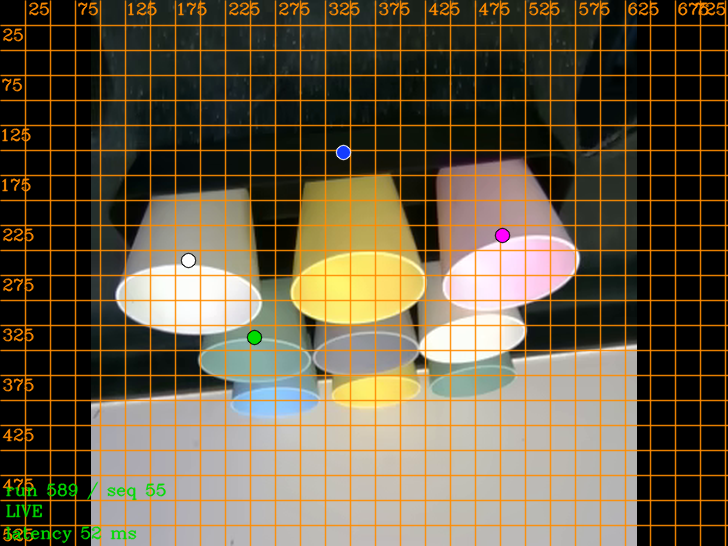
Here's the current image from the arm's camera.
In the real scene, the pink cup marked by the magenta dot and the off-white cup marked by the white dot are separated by 15.6 cm, point to point.
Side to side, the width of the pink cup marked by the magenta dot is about 6.8 cm.
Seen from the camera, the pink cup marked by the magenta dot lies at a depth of 24.7 cm.
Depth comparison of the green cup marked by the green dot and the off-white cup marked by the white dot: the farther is the green cup.
